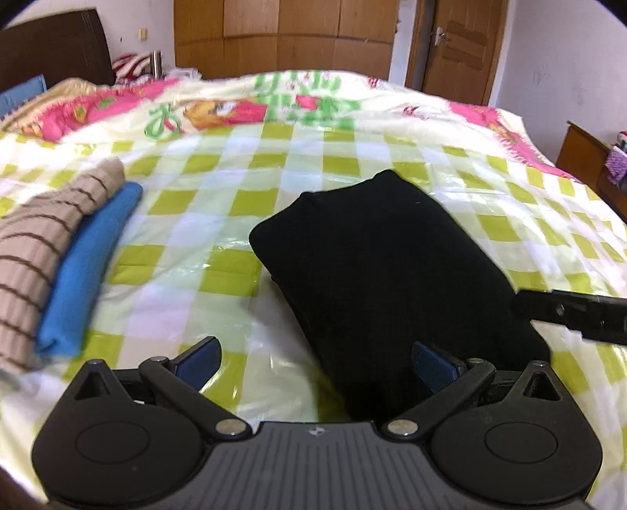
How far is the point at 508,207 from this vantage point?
1.233 ft

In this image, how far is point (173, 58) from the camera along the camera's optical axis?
63.70 inches

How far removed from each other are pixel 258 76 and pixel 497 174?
745 millimetres

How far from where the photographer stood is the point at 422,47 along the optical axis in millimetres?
1930

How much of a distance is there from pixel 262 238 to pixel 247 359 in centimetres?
9.1

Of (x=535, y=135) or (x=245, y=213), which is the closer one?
(x=245, y=213)

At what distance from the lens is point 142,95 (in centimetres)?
81.3

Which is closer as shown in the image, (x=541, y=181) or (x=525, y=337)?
(x=525, y=337)

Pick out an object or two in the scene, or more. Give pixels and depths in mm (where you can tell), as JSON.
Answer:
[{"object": "folded blue garment", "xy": [86, 274], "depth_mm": 204}, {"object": "glossy green-and-white checked sheet", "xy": [220, 204], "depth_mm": 333}, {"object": "folded beige striped knit", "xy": [28, 270]}, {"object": "folded black garment", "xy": [384, 267]}]

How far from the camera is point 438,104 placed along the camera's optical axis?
76.6 centimetres

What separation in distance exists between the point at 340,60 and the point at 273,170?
6.307 ft

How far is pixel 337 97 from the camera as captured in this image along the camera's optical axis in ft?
2.494

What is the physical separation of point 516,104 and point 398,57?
3.813 ft

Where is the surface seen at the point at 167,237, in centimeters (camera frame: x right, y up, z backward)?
(-16.2, 3.7, -28.7)

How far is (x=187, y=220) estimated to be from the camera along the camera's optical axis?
308 mm

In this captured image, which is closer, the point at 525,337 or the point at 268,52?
the point at 525,337

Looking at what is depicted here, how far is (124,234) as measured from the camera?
286 millimetres

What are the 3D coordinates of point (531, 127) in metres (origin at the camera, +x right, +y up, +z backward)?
(1.794, 1.201, -1.731)
